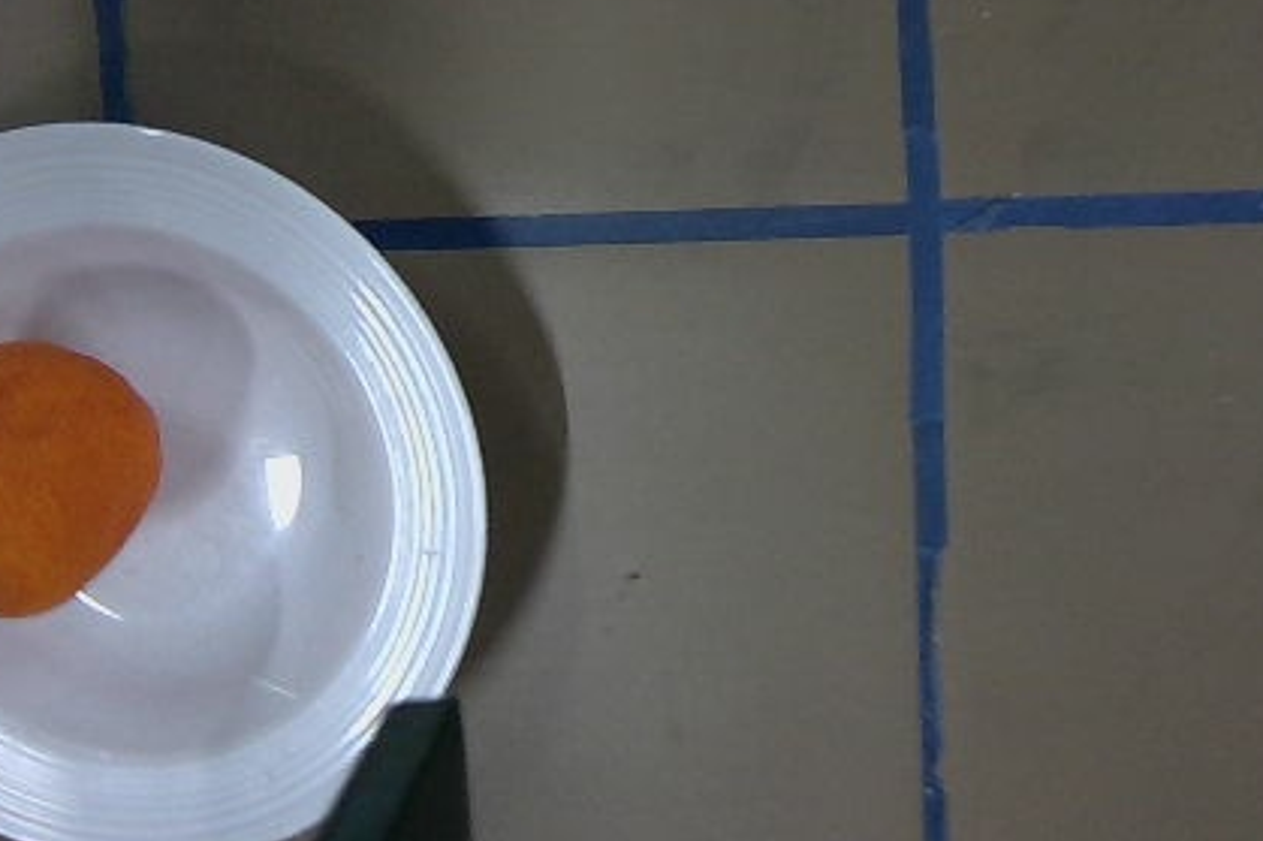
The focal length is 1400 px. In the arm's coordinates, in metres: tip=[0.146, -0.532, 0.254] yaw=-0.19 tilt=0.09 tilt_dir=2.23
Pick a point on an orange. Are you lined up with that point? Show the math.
Orange: pixel (7, 480)
Going straight down, the gripper lands at: (883, 359)
Gap right in the image ≈ -0.236 m
Gap up in the image ≈ -0.020 m
Image right, in the arm's axes = (cos(yaw), sin(yaw)) = (cos(-0.19), sin(-0.19)) = (0.982, -0.189)
Image up, in the arm's axes = (-sin(yaw), cos(yaw)) = (0.189, 0.982)
Move = gap right × image right + gap up × image up = -0.236 × (0.982, -0.189) + (-0.020) × (0.189, 0.982) = (-0.236, 0.025) m
Target = tip + move = (0.146, -0.532) + (-0.236, 0.025) = (-0.090, -0.507) m
Distance to move = √((-0.236)² + 0.025²) = 0.237 m
Lined up (within 0.02 m)? 0.237 ≥ 0.02, so no
